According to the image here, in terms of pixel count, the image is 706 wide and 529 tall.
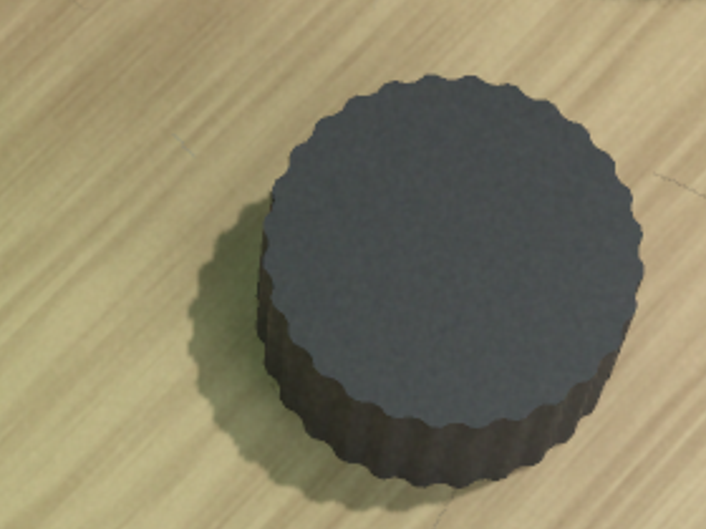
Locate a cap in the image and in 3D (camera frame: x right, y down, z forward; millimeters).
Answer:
[447,280], at (13, 2, 450)

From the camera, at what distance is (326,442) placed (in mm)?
467

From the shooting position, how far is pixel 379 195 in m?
0.454

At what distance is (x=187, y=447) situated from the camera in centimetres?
46.6

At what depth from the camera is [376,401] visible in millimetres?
442
